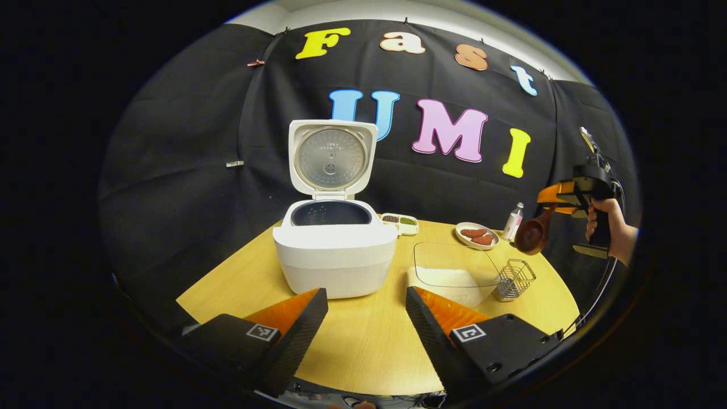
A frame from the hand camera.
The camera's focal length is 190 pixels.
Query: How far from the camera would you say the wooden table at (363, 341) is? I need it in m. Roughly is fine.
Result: Approx. 0.25 m
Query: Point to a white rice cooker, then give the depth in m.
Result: (335, 253), 0.27 m
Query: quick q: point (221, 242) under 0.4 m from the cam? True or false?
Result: False
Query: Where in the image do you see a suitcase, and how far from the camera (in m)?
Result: I don't see a suitcase.
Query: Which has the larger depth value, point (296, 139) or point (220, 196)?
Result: Point (220, 196)
